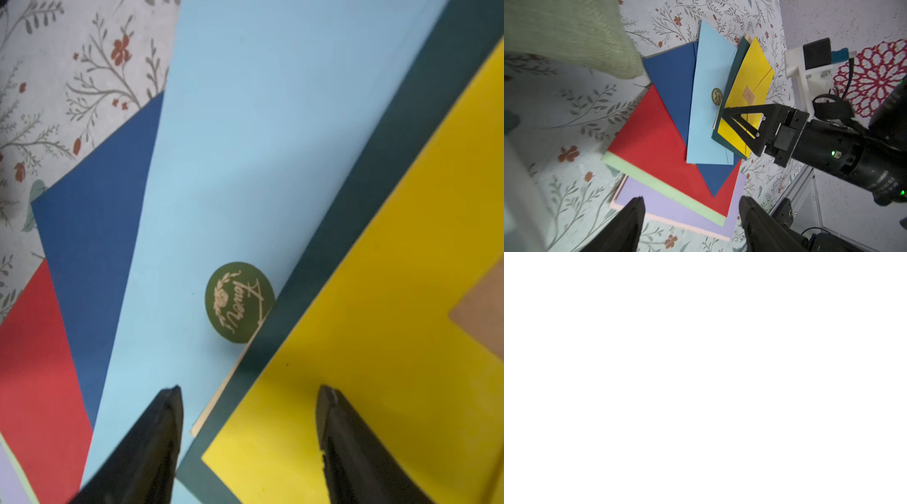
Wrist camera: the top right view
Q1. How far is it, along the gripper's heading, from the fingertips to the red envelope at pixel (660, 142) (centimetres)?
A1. Approx. 9.5 cm.

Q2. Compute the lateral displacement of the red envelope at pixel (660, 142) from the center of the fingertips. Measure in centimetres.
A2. 4.6 cm to the left.

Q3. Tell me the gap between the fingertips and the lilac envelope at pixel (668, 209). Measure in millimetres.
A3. Approx. 118 mm.

